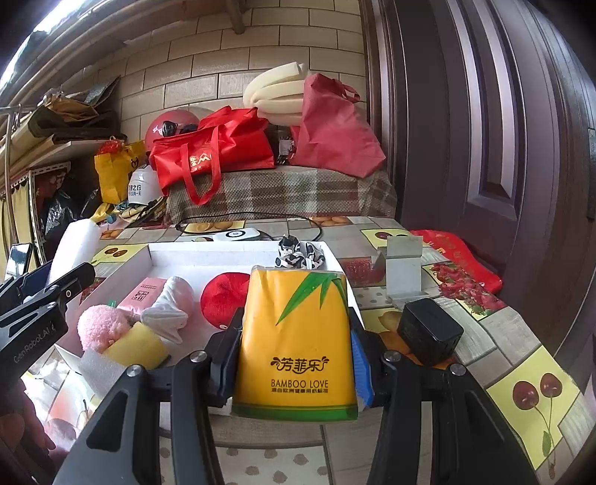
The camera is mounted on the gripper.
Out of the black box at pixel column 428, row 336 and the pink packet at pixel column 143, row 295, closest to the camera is the black box.
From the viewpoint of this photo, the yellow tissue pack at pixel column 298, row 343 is 9 cm away.
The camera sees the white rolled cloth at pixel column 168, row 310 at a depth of 19 cm.
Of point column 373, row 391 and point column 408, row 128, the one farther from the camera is point column 408, row 128.
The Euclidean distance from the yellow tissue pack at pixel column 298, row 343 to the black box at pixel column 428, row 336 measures 15 cm.
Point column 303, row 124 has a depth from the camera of 58 cm.
